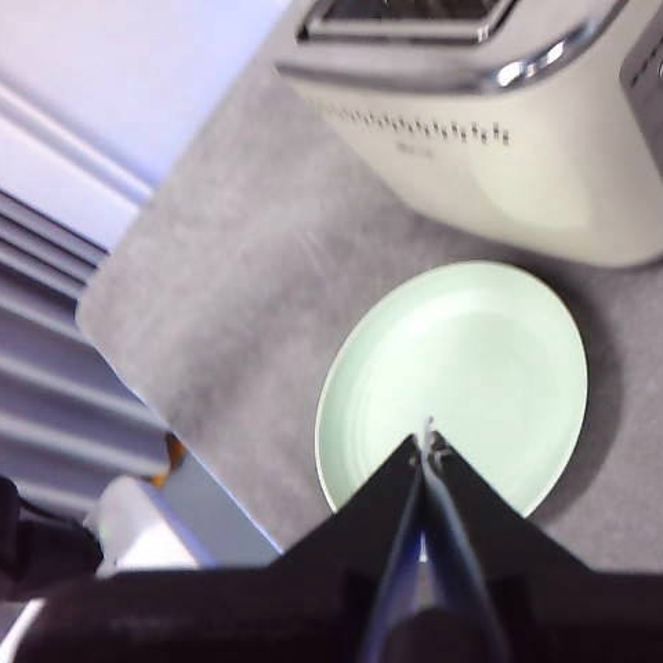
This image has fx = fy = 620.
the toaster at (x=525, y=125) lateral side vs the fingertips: right
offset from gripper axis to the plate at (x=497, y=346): right by 5 cm and down by 9 cm
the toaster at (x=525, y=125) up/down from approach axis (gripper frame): up by 6 cm
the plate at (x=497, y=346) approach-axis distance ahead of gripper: 28 cm
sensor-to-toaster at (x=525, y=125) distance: 29 cm
